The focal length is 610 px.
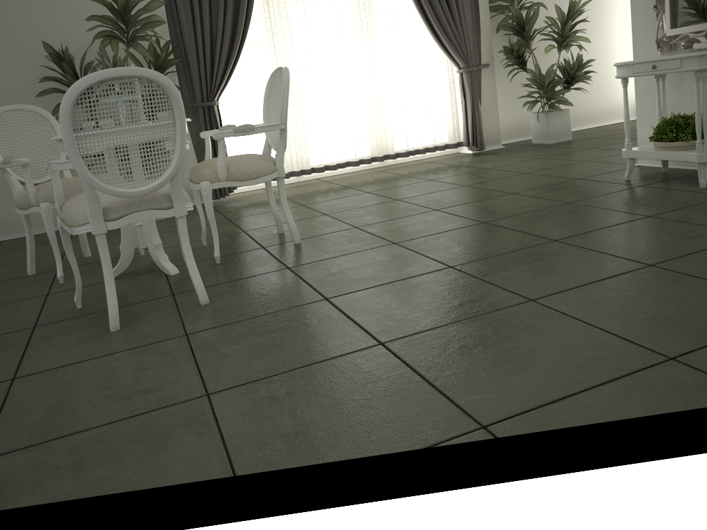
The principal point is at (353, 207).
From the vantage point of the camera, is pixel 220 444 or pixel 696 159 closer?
pixel 220 444

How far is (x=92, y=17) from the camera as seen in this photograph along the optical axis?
4.64 meters

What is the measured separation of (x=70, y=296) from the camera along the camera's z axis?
3202 millimetres

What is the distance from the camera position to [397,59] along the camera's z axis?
6406mm

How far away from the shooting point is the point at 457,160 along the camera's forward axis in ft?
21.4

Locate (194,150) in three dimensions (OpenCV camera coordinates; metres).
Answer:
(-1.49, -0.53, 5.73)

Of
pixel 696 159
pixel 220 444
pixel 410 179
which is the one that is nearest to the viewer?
pixel 220 444

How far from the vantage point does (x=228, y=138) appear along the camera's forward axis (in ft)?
19.3

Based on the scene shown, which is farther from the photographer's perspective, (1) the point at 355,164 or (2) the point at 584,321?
(1) the point at 355,164

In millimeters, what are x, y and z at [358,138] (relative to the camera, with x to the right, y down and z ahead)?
(55, -730, 6443)

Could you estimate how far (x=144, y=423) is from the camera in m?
1.74

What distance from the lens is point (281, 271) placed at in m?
3.12

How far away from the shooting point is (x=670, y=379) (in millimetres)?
1584

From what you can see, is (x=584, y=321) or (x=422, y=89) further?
(x=422, y=89)

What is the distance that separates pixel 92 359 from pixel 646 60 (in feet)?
11.7

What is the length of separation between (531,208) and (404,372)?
2224 millimetres

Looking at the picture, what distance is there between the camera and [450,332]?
2.08m

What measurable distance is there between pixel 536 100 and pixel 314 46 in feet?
8.43

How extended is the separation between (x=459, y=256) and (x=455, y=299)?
595 mm

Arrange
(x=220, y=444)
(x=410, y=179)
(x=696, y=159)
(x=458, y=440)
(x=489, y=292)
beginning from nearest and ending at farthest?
(x=458, y=440), (x=220, y=444), (x=489, y=292), (x=696, y=159), (x=410, y=179)

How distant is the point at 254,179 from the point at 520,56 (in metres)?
4.43

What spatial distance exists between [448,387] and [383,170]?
192 inches

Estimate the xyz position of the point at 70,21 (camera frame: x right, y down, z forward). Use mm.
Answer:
(-2489, -1631, 5353)
